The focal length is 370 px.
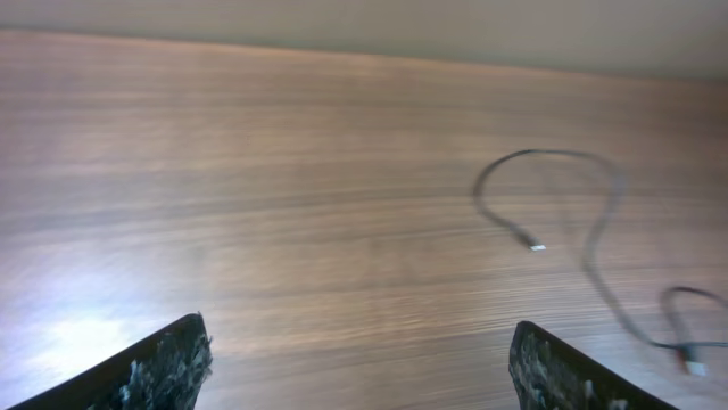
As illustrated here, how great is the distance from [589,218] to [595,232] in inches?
0.79

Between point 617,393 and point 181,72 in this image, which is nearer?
point 617,393

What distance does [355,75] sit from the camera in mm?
499

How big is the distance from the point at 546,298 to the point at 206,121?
0.424m

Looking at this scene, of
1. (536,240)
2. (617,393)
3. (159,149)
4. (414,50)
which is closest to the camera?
(617,393)

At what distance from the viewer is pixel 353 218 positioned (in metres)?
0.395

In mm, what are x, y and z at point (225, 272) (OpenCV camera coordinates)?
(-129, 62, 343)

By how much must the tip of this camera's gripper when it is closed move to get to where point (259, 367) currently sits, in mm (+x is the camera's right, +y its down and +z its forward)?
(-88, 103, 216)

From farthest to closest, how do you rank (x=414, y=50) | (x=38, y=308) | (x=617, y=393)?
(x=414, y=50)
(x=38, y=308)
(x=617, y=393)

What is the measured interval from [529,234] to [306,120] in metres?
0.296

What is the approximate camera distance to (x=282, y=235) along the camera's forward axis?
0.371 meters

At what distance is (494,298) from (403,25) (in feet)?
1.234

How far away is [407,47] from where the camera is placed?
1.772ft

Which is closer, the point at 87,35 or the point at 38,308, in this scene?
the point at 38,308

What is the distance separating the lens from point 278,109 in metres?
0.447

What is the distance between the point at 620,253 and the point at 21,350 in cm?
60.0

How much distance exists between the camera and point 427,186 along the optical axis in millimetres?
434

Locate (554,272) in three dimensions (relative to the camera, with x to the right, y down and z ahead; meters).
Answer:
(0.213, 0.075, 0.411)

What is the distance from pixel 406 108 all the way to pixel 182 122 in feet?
0.894

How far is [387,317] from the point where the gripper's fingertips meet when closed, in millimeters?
267

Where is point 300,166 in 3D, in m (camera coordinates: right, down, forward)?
(-0.071, -0.044, 0.414)

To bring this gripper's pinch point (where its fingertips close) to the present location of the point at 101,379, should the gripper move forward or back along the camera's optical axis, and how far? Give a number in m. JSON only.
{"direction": "back", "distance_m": 0.035}

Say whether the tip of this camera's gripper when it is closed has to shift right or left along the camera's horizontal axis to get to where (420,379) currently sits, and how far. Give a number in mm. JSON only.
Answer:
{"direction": "right", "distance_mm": 51}

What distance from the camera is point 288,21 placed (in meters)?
0.478

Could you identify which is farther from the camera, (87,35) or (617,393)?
(87,35)

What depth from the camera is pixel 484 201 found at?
439mm

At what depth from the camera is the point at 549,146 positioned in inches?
19.89
